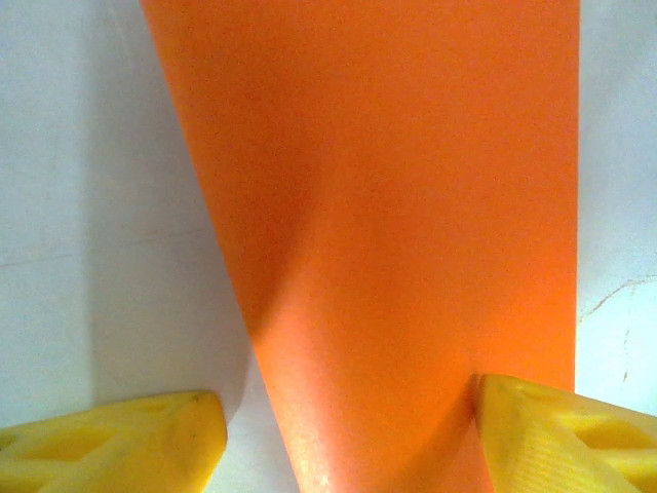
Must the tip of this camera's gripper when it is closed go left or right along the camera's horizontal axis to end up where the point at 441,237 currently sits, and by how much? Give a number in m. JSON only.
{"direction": "right", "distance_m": 0.024}

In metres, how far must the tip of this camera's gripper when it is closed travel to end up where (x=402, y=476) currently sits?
0.033

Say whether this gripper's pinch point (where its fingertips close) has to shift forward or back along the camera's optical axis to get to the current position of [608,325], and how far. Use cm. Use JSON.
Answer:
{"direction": "forward", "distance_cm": 2.9}

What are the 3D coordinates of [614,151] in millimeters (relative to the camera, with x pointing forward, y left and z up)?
(103, -74, 24)

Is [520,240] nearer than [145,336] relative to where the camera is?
No

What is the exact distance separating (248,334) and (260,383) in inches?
0.54

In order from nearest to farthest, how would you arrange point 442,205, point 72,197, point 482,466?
point 72,197 → point 442,205 → point 482,466

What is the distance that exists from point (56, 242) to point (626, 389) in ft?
0.556

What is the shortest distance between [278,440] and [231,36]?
0.286 ft

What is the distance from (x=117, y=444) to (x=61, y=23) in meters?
0.066

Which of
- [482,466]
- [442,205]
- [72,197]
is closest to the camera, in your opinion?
[72,197]

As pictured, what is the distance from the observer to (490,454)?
3.41 inches

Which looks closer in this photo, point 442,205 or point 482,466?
point 442,205

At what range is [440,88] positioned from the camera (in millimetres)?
81

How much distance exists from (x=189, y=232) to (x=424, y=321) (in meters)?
0.057

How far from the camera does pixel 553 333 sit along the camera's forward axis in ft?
0.371

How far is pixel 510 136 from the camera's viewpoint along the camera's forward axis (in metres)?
0.090

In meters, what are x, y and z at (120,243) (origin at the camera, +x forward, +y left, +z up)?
(0.073, 0.038, 0.000)

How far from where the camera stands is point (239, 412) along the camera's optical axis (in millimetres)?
91

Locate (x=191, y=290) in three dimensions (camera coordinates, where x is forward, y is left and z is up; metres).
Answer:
(0.080, 0.027, -0.009)

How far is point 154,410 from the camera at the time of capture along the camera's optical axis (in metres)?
0.075

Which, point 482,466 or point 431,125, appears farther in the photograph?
point 482,466

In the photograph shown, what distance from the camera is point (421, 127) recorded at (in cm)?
8.2

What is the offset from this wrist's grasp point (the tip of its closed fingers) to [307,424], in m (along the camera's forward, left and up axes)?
(0.001, 0.007, -0.007)

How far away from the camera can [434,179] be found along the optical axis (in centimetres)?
8.7

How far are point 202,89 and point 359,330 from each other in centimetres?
5.8

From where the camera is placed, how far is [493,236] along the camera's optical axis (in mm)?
96
